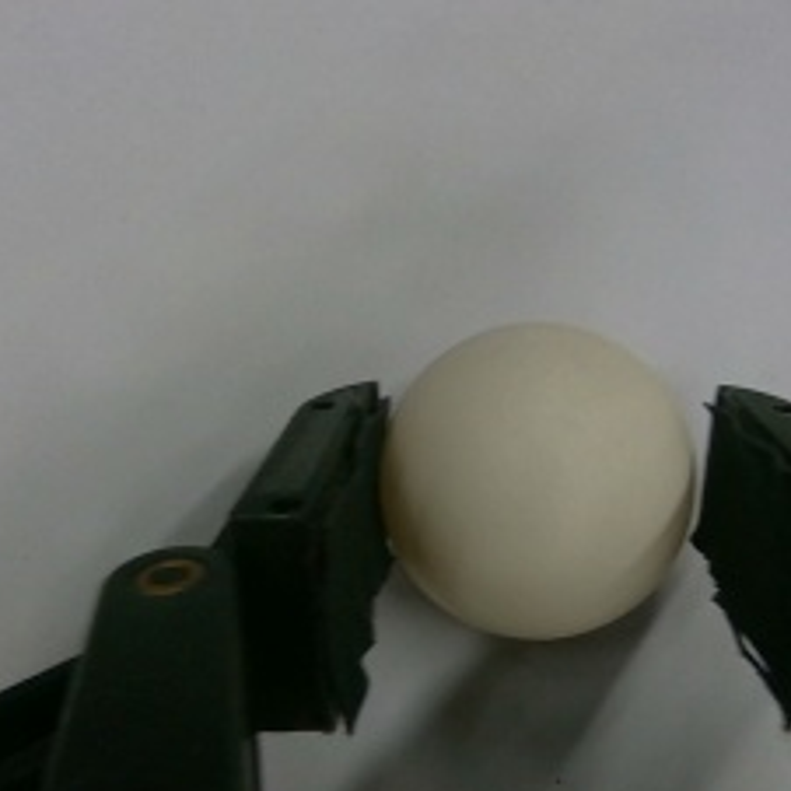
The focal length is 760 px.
Question: Depth reading at the cream-white ball at pixel (540, 477)? Answer in centimeters. Digits only.
Answer: 7.2

Question: Can you estimate how wide the cream-white ball at pixel (540, 477) actually is? Answer in centimeters. Digits only.
Answer: 3.4

